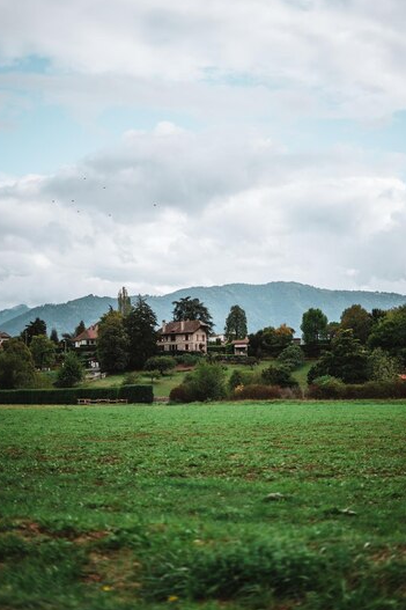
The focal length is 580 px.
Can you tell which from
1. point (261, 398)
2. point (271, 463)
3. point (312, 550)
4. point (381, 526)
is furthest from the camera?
point (261, 398)

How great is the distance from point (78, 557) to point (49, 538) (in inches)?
44.2

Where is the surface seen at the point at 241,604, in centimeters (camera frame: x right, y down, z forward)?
(44, 349, 678)

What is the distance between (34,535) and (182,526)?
2.35m

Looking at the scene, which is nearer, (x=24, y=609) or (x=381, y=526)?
(x=24, y=609)

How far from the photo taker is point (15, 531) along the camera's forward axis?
9.42 metres

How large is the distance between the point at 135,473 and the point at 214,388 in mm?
58088

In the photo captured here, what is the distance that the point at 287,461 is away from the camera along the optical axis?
18.8m

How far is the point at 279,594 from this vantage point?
7.05m

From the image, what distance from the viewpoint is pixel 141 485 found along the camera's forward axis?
47.6ft

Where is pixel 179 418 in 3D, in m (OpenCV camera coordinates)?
(-1.65, 8.15, 41.50)

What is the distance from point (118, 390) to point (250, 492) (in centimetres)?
6630

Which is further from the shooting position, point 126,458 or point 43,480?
point 126,458

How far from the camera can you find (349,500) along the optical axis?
12.5m

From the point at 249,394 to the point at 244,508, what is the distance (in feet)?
196

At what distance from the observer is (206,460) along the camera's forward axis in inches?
751

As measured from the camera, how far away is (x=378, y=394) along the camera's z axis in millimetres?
63652

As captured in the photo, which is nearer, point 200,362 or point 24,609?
point 24,609

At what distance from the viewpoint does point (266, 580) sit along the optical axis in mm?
7173

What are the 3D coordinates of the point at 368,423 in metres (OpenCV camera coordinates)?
(9.78, 7.00, 34.16)

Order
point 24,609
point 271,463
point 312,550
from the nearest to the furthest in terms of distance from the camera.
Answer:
point 24,609
point 312,550
point 271,463

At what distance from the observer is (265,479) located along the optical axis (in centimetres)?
1537

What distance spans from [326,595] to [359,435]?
2093 cm
